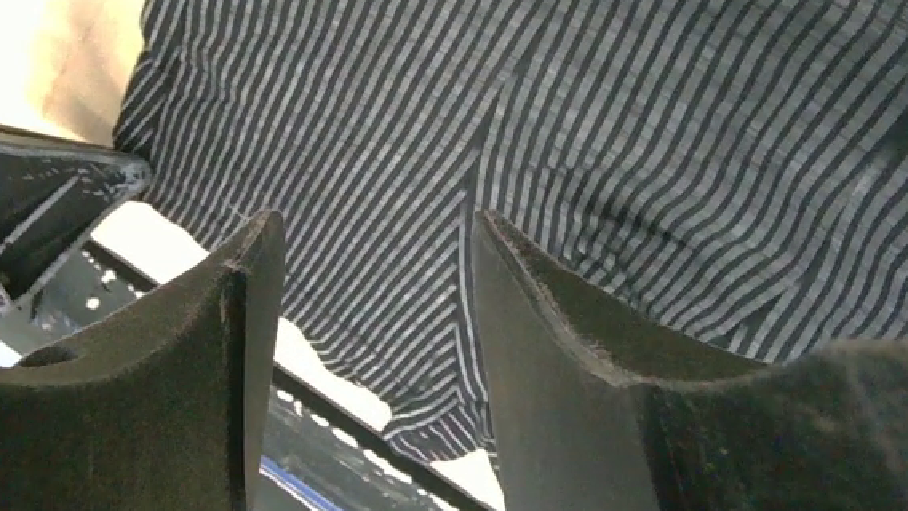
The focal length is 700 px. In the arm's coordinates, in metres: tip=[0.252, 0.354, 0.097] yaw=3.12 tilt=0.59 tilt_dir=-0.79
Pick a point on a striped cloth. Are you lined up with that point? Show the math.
Striped cloth: pixel (525, 5)
Where the gripper would land: (497, 86)
Gap right in the image ≈ 0.006 m
Gap up in the image ≈ 0.026 m
Image right, in the arm's axes = (cos(yaw), sin(yaw)) = (cos(3.12), sin(3.12)) = (-1.000, 0.022)
Image up, in the arm's axes = (-sin(yaw), cos(yaw)) = (-0.022, -1.000)
Move = gap right × image right + gap up × image up = 0.006 × (-1.000, 0.022) + 0.026 × (-0.022, -1.000) = (-0.007, -0.026) m
Target = tip + move = (0.252, 0.354) + (-0.007, -0.026) = (0.245, 0.328) m
Length of the move = √((-0.007)² + (-0.026)²) = 0.027 m
Lined up (within 0.02 m)? 0.027 ≥ 0.02, so no
